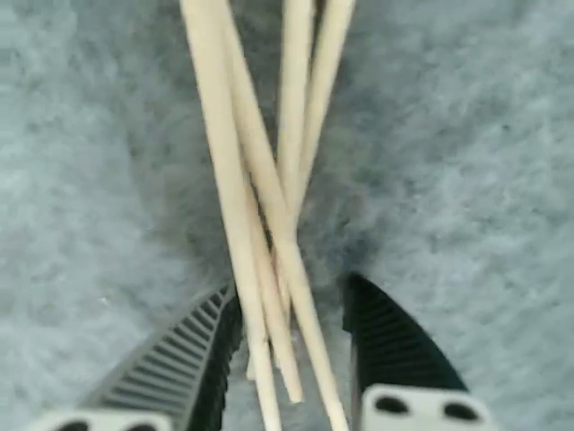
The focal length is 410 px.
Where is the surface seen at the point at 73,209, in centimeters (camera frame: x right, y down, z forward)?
(-6.2, -0.1, 12.2)

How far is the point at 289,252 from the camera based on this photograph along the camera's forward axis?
107mm

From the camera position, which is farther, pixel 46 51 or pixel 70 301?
pixel 70 301

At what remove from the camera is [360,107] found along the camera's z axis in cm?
10.6

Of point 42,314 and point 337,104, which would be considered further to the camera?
point 42,314

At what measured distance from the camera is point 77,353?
0.16 m

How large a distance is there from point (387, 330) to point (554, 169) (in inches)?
2.57

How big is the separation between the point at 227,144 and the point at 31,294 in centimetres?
10.3

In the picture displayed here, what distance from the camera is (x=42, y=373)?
16.5cm

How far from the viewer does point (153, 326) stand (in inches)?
5.88

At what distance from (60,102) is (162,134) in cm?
2.6

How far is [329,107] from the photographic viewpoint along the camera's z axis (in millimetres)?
106

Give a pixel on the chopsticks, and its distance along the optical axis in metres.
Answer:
[270,206], 0.099 metres

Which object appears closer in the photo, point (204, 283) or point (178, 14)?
point (178, 14)

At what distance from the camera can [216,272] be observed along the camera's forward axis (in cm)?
13.6

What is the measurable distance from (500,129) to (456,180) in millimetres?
17

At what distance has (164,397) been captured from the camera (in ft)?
0.26

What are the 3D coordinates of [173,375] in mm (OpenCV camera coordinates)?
(-22, 34, 85)
